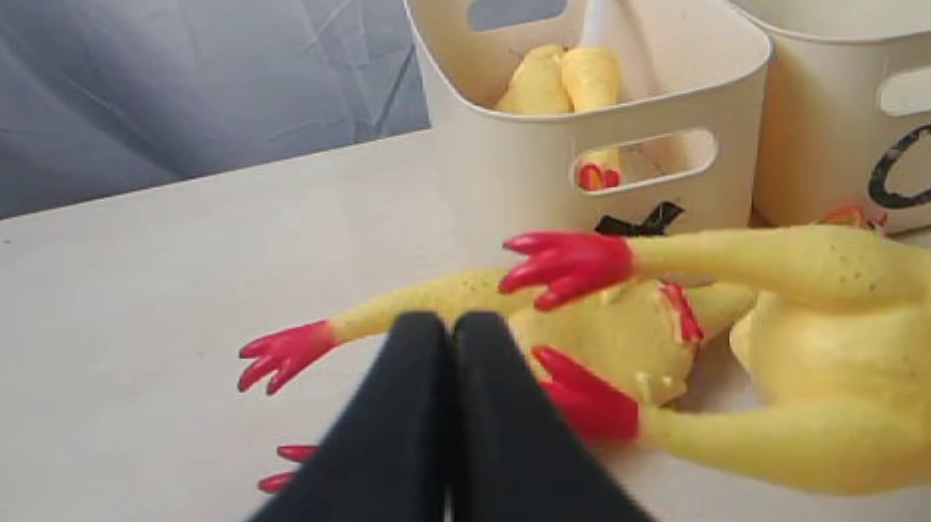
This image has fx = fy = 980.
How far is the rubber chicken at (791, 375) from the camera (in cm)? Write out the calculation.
Actual span ≈ 7.9 cm
Opposite edges: (791, 228), (791, 487)
Span in the image = 487 - 228 = 259 px
Depth = focal length * actual span / span in the image = 980 * 7.9 / 259 = 29.9 cm
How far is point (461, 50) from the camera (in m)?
0.715
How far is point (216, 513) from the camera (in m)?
0.477
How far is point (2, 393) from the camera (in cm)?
57.0
